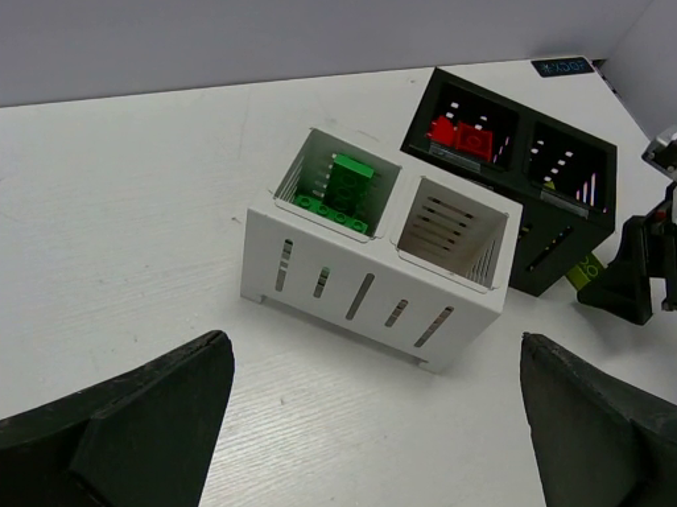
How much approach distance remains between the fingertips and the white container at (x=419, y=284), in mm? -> Roughly 148 mm.
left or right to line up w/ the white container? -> Pretty sure it's right.
